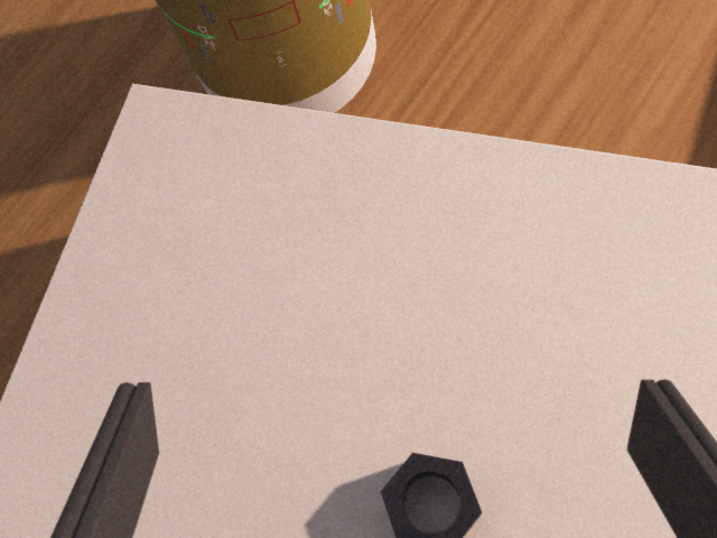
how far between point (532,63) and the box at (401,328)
13.8 centimetres
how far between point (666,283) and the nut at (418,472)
6.4 centimetres
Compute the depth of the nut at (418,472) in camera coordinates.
13.7 centimetres
